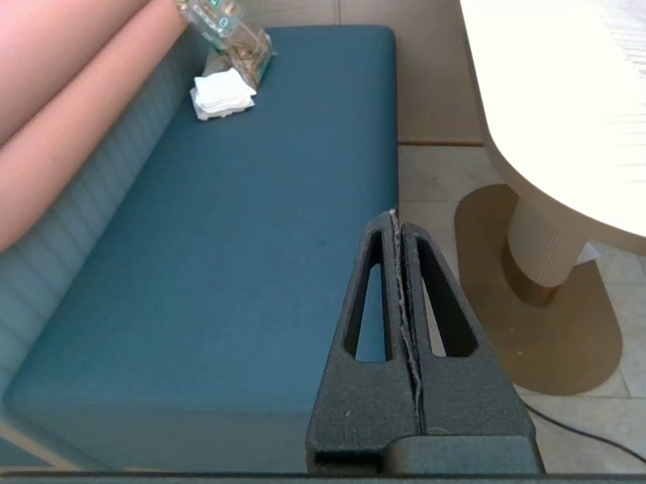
From the lens, the spot at pixel (75, 376) is about 24.4 inches away.
Looking at the spot at pixel (317, 141) and the blue bench seat at (245, 222), what sits nearer the lens is the blue bench seat at (245, 222).
As the crow flies, the spot at pixel (233, 361) to the blue bench seat at (245, 222) is 10.6 inches.
The estimated depth of the spot at pixel (626, 315) from the camera is 44.6 inches.
Along the camera's viewing axis, the spot at pixel (216, 216) is 31.8 inches out.
Of the spot at pixel (603, 324) and the spot at pixel (208, 378), the one with the larger depth is the spot at pixel (603, 324).
